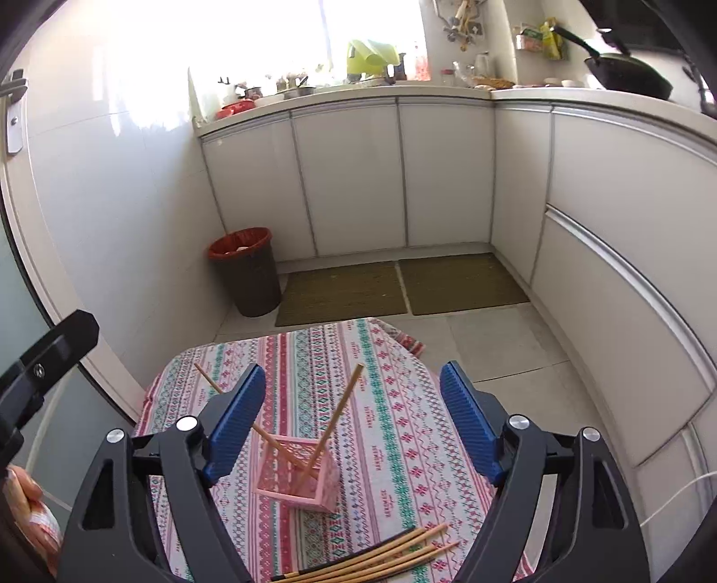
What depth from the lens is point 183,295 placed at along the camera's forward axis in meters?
0.809

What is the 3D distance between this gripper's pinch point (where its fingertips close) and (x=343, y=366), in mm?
366

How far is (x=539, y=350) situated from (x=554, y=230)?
1.257 ft

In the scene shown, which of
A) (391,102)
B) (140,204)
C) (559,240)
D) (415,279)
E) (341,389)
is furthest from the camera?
(415,279)

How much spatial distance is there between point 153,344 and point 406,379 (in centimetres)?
69.4

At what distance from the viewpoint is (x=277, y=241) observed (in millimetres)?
1178

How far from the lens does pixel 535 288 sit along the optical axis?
825 millimetres

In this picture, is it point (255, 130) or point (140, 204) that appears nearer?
point (140, 204)

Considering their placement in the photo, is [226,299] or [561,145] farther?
[226,299]

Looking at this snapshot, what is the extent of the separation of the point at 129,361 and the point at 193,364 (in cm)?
23.3

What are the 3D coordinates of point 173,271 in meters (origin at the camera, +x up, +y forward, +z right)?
(0.083, 0.762, -0.591)

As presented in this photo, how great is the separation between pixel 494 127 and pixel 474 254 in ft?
1.996

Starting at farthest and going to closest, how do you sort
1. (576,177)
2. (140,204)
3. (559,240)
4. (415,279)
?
(415,279) > (559,240) > (140,204) > (576,177)

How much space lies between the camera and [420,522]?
9.94 inches

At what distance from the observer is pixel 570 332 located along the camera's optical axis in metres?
0.628

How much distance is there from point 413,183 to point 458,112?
1.166 ft

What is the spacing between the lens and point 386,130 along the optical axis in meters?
0.900

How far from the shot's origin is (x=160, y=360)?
656mm

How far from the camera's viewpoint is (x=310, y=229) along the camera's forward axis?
1147 mm

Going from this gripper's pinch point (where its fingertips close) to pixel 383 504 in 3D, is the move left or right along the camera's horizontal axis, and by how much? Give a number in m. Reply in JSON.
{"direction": "right", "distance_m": 0.037}

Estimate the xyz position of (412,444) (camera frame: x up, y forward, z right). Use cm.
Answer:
(-21.1, 35.0, 8.3)

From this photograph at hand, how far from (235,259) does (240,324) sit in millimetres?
283

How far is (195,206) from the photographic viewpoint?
0.893 metres

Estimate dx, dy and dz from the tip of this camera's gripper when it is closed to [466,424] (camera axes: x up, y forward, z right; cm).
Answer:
(-0.9, -4.5, 3.8)

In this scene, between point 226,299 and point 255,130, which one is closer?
point 255,130

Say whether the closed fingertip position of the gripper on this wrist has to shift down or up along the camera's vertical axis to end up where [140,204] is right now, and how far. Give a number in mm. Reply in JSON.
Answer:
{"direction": "up", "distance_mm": 303}

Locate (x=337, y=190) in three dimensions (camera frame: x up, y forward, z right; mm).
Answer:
(422, 1046, -67)
